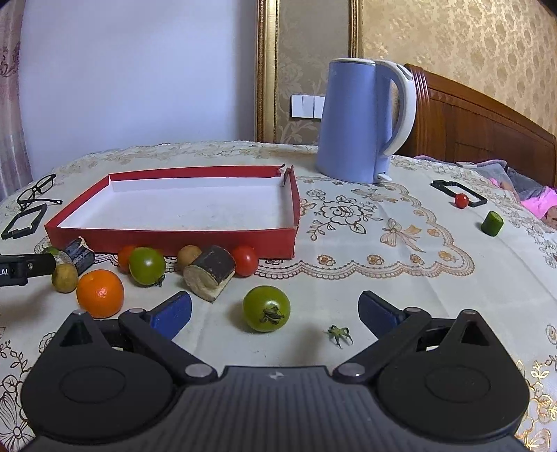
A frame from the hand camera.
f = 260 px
A straight line from the red box at <169, 209> to the small red tomato at <244, 255> would be 16.8 cm long.
A string stretched from the green tomato at <265, 305> to the blue kettle at <358, 142> would measure 35.1 cm.
The picture puts the green tomato at <265, 305> at a depth of 16.6 cm.
The z-distance from the camera to the small red tomato at <244, 255> is 22.2 cm.
A gripper closing on the green tomato at <265, 305> needs an opening of about 3.1 cm.
